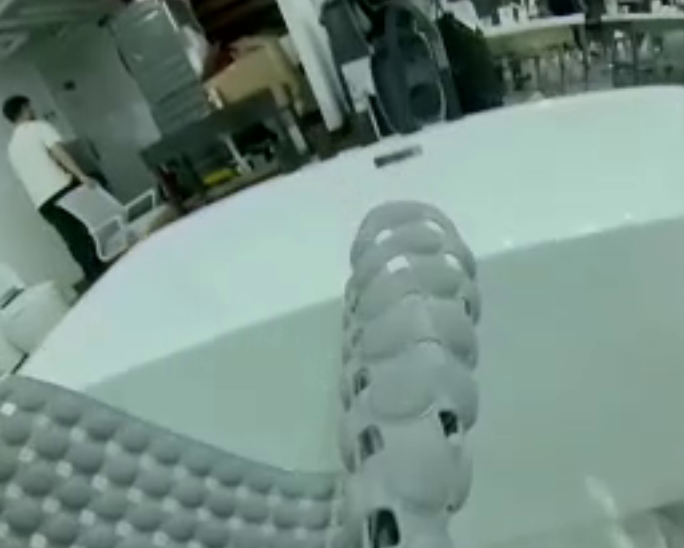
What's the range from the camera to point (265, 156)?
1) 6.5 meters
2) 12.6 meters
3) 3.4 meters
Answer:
3
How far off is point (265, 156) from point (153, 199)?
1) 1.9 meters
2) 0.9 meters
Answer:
2
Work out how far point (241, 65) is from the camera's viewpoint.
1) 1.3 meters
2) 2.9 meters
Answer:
2
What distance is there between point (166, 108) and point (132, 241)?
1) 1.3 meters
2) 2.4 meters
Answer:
1
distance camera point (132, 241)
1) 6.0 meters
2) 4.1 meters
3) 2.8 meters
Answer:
3
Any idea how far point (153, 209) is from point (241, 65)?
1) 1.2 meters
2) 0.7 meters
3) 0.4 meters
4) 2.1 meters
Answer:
1
